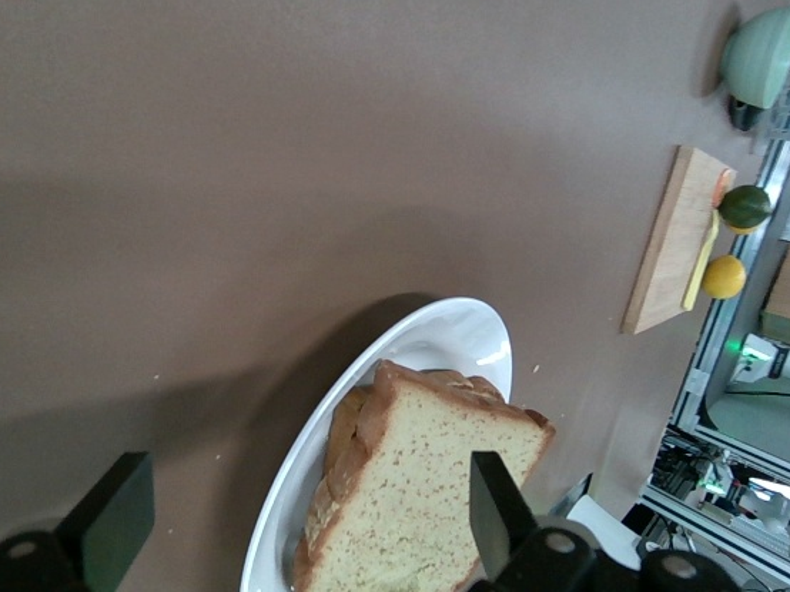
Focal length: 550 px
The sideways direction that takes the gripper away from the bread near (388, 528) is left.
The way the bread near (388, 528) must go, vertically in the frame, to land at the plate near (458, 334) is up.
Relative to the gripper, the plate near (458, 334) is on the right.
